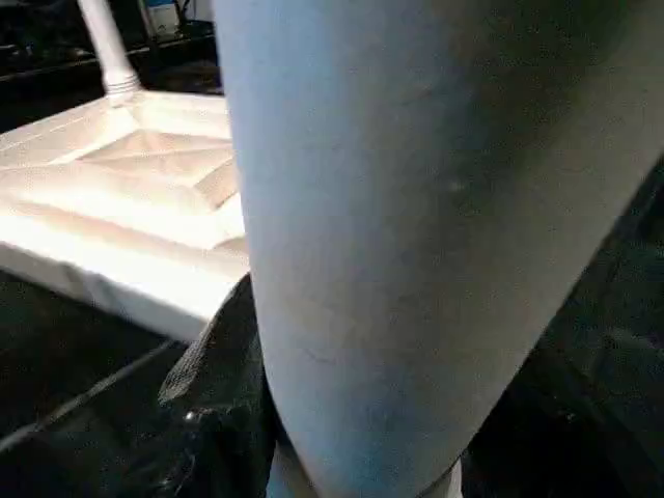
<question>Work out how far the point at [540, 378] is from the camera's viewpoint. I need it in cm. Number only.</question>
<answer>7.0</answer>
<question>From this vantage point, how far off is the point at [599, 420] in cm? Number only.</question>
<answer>6.2</answer>
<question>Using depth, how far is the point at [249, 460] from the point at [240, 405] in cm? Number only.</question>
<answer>1.1</answer>
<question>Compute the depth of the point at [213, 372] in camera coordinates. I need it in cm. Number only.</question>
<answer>6.9</answer>
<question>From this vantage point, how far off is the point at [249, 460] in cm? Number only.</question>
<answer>6.8</answer>
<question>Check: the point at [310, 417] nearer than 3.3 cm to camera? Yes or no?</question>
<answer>no</answer>
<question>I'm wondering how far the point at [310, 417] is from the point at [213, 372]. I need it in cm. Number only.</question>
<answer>1.8</answer>
